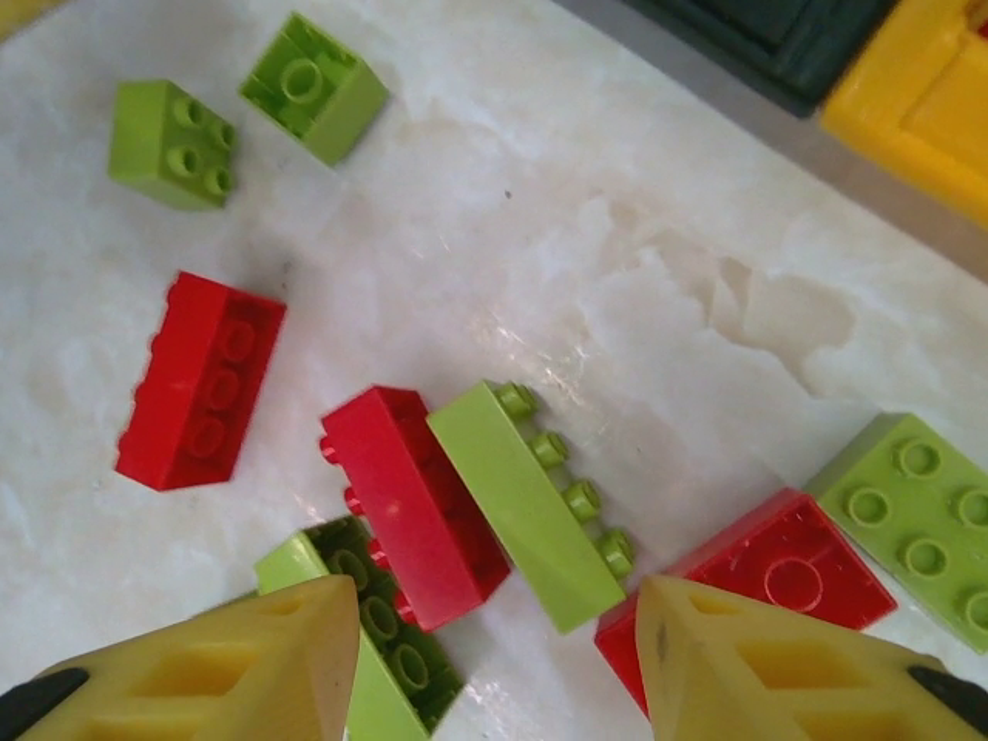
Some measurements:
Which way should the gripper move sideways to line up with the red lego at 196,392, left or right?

left

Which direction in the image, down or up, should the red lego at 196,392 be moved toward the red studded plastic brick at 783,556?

down

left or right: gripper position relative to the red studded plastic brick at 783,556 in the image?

left

